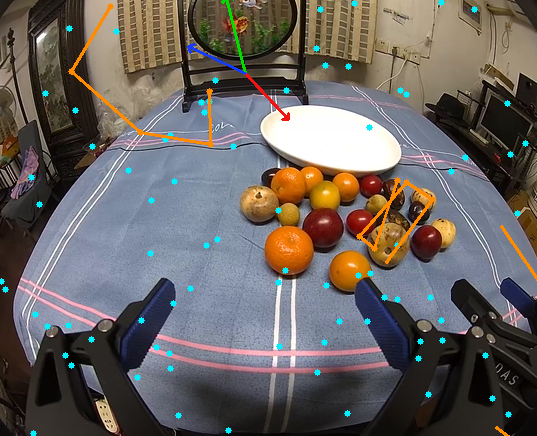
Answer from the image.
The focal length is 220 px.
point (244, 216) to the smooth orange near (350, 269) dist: 0.136 metres
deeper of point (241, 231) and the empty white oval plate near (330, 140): the empty white oval plate near (330, 140)
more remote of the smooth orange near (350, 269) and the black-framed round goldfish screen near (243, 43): the black-framed round goldfish screen
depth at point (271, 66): 0.525 metres
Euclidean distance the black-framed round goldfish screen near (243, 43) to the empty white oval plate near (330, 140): 0.398 metres
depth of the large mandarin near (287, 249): 0.188 metres
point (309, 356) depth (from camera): 0.143 metres
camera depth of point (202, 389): 0.122 metres
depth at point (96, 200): 0.276 metres
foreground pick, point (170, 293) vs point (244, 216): point (170, 293)
